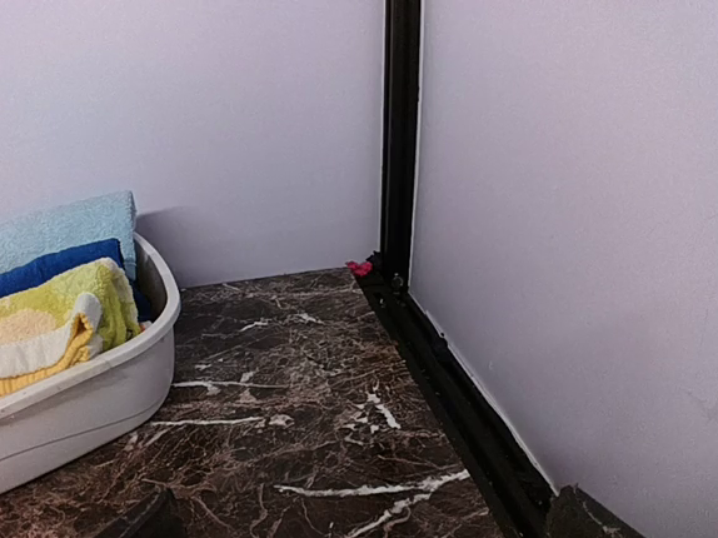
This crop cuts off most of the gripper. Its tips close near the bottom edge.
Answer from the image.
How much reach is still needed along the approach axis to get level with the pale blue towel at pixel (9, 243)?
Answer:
About 216 mm along the axis.
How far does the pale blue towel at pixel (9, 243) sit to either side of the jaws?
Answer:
That's 313 mm to the left.
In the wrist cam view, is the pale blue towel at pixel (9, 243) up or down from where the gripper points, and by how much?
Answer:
A correction of 10 mm up.
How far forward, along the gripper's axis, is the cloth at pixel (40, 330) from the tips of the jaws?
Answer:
111 mm more.
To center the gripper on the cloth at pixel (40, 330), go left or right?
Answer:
Hmm, left.
